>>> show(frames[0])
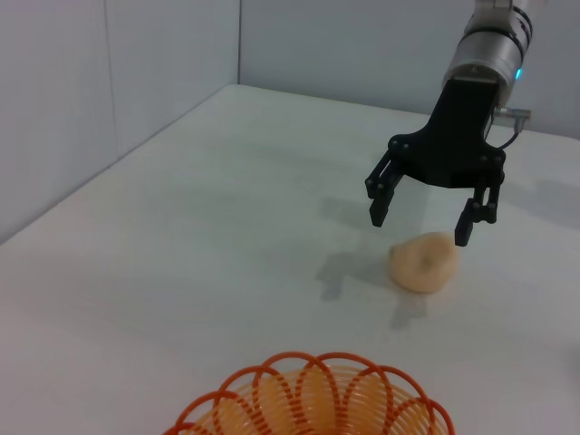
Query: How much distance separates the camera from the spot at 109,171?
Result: Looking through the camera, the spot at 109,171 is about 66.0 centimetres away.
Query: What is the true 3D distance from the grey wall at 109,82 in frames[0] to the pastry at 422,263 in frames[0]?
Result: As the crow flies, the grey wall at 109,82 in frames[0] to the pastry at 422,263 in frames[0] is 40.0 centimetres.
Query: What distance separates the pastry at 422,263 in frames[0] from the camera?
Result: The range from the camera to the pastry at 422,263 in frames[0] is 50.8 centimetres.
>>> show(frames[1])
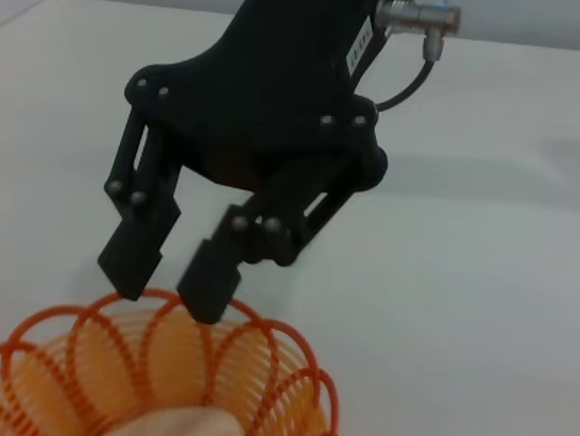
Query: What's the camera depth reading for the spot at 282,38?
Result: The spot at 282,38 appears at a camera distance of 29.6 centimetres.
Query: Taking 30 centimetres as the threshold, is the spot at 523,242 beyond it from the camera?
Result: yes
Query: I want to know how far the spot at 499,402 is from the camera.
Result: In camera coordinates, the spot at 499,402 has a depth of 42.0 centimetres.
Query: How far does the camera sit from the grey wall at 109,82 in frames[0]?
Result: The grey wall at 109,82 in frames[0] has a depth from the camera of 63.2 centimetres.
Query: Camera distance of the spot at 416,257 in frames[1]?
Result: The picture puts the spot at 416,257 in frames[1] at a depth of 52.4 centimetres.
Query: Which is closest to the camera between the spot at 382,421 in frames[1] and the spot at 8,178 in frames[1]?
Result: Of the spot at 382,421 in frames[1] and the spot at 8,178 in frames[1], nearest the camera position is the spot at 382,421 in frames[1].
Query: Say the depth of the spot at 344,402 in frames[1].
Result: From the lens, the spot at 344,402 in frames[1] is about 40.9 centimetres away.
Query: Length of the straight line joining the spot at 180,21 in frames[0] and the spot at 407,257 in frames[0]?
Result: From the spot at 180,21 in frames[0] to the spot at 407,257 in frames[0] it is 46.5 centimetres.
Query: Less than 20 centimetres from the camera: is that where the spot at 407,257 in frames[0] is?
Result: no
